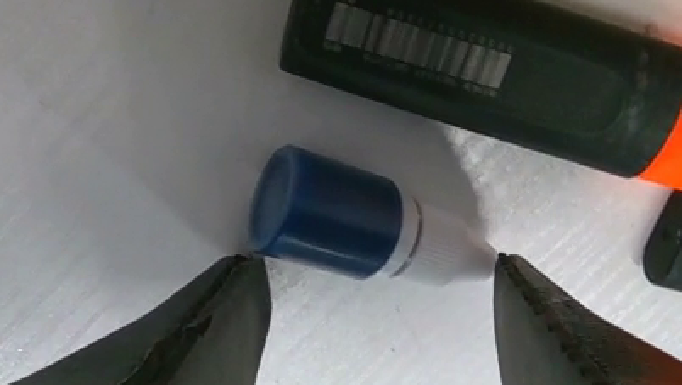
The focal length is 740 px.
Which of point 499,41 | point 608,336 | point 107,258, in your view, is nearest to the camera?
point 608,336

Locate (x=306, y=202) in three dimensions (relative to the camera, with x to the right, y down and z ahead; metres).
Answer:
(-0.006, 0.002, 0.129)

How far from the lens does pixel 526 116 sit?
13.0 cm

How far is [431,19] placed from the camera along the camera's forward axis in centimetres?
12.3

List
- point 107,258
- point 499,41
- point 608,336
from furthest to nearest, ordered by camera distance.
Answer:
point 107,258, point 499,41, point 608,336

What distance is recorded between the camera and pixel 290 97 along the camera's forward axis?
0.454 feet

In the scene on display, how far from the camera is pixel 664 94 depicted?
0.130m

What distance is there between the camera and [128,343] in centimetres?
9.7

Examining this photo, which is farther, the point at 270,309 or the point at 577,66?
the point at 270,309

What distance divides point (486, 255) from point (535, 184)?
1.9 cm

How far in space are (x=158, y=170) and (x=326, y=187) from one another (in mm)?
33

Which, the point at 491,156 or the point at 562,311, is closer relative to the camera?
the point at 562,311

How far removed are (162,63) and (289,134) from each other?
0.087ft

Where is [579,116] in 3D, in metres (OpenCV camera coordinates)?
(0.043, -0.014, 0.130)

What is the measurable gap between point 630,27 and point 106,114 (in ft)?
0.331

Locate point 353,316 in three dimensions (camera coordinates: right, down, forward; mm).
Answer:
(3, 27, 160)

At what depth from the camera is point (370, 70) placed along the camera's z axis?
0.411ft

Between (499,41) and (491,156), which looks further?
(491,156)

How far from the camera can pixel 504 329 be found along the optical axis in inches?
5.29

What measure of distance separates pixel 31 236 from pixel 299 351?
0.194 feet

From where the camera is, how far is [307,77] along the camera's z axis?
12.9 cm

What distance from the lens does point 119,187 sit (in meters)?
0.141

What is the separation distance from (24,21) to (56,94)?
0.013 metres
